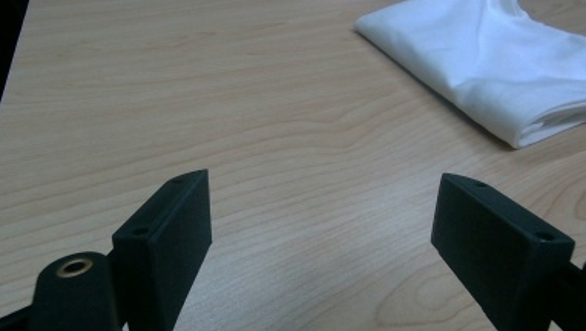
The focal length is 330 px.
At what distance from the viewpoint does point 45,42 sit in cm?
28.8

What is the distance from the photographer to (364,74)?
0.267 meters

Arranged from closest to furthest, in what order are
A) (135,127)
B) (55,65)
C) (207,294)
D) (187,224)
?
(187,224), (207,294), (135,127), (55,65)

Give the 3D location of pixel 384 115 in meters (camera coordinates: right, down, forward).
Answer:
(0.063, -0.034, 0.229)

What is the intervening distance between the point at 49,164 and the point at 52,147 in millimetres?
15

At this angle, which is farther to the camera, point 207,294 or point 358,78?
point 358,78

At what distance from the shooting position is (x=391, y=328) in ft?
0.426

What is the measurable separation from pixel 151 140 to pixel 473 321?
19.0cm

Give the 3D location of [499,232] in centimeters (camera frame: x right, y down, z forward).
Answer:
(4.6, 1.5, 7.4)

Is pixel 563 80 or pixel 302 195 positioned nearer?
pixel 302 195

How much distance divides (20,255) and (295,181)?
0.131m

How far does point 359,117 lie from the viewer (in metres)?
0.226

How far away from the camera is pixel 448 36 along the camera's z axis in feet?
0.869

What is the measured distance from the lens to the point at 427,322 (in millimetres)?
132

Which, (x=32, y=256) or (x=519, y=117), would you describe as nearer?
(x=32, y=256)

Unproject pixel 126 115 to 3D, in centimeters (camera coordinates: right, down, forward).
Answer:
(-11.0, -3.3, 21.8)

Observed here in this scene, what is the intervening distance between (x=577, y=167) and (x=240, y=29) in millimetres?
284

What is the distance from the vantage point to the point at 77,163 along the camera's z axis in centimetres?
18.6

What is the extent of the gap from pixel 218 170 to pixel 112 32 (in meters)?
0.214

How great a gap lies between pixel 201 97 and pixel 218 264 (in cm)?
13.3

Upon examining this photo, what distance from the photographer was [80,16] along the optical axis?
1.078ft

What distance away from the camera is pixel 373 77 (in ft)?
0.869

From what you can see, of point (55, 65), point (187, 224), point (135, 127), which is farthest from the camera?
point (55, 65)
